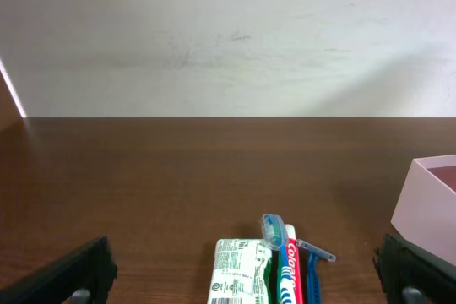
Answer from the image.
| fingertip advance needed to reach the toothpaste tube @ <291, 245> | 5.5 inches. |
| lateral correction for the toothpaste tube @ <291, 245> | Right. |
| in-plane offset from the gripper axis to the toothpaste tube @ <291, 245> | Right 1.8 inches; down 5.3 inches. |
